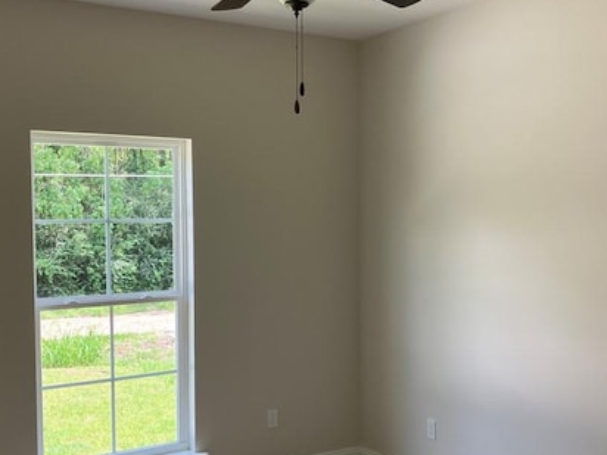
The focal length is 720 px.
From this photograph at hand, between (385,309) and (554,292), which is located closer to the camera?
(554,292)

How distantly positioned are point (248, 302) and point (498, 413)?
141cm

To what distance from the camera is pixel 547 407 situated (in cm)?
324

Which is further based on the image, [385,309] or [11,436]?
[385,309]

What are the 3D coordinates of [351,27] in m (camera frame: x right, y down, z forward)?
(0.26, -1.09, 4.00)

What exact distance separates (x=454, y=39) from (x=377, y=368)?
1877 millimetres

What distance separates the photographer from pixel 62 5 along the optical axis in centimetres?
339

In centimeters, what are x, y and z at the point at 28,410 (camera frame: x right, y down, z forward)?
(-128, 85, 328)

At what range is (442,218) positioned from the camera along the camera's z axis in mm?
3788

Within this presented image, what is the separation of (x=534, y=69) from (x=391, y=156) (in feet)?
3.32

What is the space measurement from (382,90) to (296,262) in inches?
43.2

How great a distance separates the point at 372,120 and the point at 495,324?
1.43m

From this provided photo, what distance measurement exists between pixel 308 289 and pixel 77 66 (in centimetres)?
173

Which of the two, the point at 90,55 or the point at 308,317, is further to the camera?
the point at 308,317

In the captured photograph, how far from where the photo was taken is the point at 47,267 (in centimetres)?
343

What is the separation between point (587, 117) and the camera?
3080 millimetres

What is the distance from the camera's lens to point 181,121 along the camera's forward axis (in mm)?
3715

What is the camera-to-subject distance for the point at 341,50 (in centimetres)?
428

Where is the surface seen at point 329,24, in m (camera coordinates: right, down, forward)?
(0.14, -1.09, 3.93)

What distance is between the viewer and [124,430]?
11.9 ft

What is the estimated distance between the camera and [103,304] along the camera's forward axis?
140 inches
